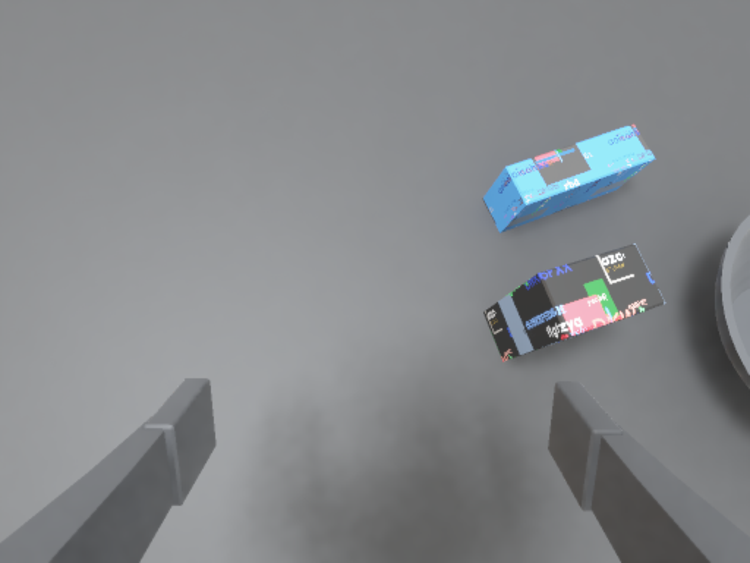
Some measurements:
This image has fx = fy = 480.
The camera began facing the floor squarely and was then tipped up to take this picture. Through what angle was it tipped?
19 deg

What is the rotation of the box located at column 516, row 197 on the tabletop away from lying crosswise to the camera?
23 deg

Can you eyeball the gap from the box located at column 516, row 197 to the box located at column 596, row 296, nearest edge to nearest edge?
35mm

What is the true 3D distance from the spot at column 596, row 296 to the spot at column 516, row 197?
65mm

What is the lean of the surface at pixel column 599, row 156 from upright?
90 deg

